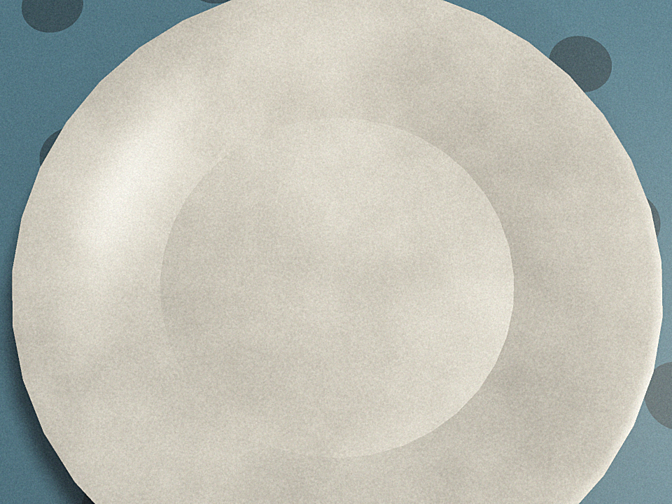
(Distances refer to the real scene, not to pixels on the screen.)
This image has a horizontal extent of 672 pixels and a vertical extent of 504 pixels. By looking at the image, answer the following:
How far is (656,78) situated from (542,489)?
0.449ft

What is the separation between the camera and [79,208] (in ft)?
1.014

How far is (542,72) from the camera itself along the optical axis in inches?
12.53

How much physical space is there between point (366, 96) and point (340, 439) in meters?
0.104

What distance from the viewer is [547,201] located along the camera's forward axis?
312 millimetres

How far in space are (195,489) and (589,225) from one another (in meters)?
0.133

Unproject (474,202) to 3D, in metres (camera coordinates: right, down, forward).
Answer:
(0.041, -0.015, 0.319)

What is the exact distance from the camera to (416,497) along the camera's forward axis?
11.26 inches

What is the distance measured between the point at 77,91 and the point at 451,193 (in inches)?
4.78

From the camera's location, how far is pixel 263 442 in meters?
0.297

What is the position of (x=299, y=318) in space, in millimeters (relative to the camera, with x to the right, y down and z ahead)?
(-10, 19, 308)

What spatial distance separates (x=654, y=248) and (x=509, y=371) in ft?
0.175

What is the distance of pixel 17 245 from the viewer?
30.2 cm

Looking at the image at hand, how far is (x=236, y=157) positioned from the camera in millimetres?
324

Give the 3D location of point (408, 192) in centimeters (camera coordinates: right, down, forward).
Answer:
(2.2, -1.8, 32.0)

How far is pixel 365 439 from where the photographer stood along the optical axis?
0.297 meters

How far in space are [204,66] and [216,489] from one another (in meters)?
0.126

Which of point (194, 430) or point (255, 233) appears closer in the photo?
point (194, 430)

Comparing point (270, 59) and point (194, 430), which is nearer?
point (194, 430)

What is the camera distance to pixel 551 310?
0.303 meters
